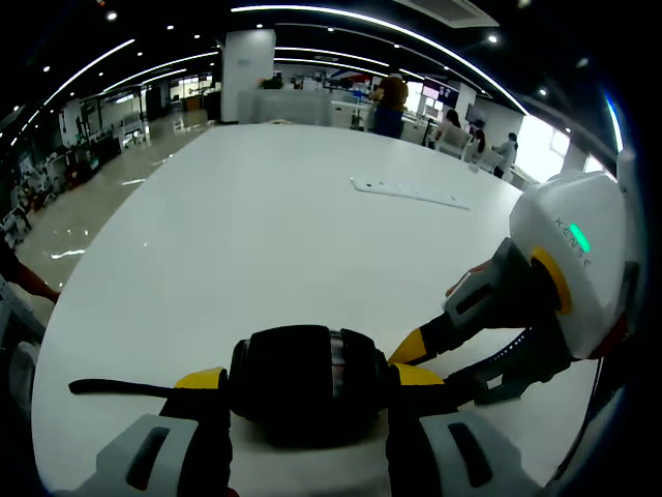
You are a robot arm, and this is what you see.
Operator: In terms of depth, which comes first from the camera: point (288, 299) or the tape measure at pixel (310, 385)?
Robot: Should be the tape measure at pixel (310, 385).
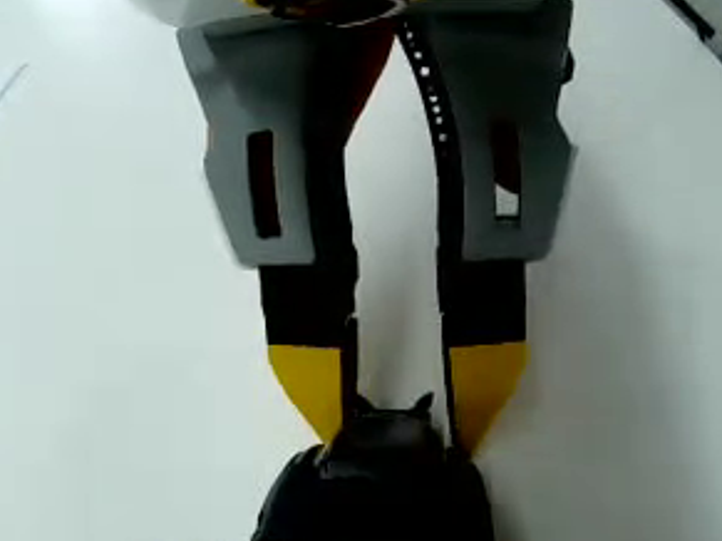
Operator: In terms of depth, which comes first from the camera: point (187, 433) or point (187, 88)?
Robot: Should be point (187, 433).
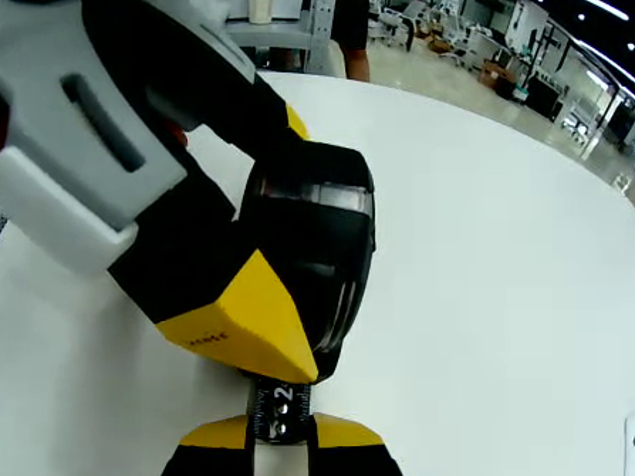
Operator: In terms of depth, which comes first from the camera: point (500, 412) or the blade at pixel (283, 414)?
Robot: Should be the blade at pixel (283, 414).
